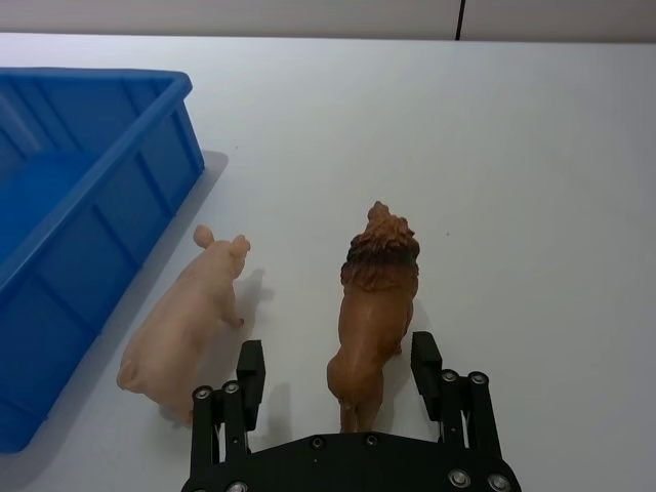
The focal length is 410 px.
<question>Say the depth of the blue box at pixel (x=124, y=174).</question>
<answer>0.224 meters</answer>
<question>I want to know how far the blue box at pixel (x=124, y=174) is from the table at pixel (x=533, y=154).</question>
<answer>0.277 meters</answer>
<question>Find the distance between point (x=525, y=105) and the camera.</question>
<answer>0.337 meters</answer>
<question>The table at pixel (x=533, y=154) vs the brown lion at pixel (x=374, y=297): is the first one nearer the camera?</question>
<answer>No</answer>
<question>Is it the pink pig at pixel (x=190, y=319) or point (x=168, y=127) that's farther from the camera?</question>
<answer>Point (x=168, y=127)</answer>
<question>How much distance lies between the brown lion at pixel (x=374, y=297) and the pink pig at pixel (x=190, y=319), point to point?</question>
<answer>0.078 meters</answer>
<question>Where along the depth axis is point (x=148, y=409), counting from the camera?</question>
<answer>0.195 meters</answer>
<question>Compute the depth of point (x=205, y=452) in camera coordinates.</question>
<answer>0.124 meters</answer>
